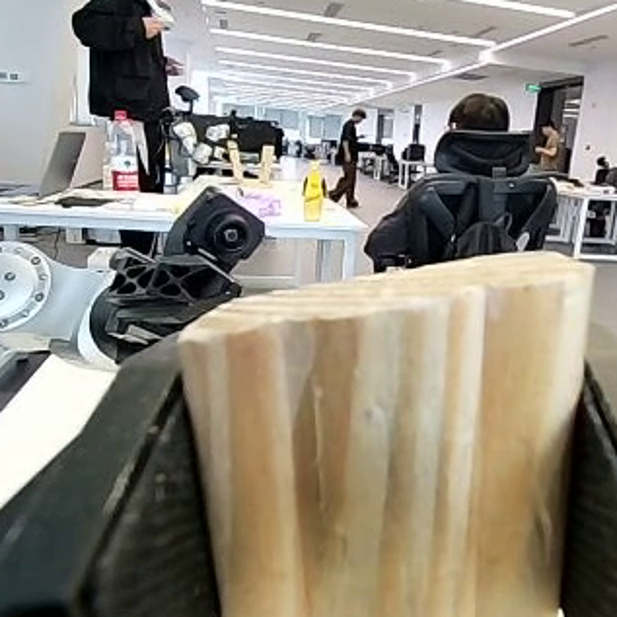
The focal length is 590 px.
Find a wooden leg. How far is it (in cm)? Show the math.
Pixel: (382, 415)
Endpoints: (207, 494), (563, 494)
Apparent size = 563 - 207 = 356 px
True size ≈ 4.2 cm
Distance from the camera = focal length · true size / apparent size = 590 · 4.2 / 356 = 7.0 cm
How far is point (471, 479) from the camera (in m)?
0.07
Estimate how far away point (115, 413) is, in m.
0.07
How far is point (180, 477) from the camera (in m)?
0.07
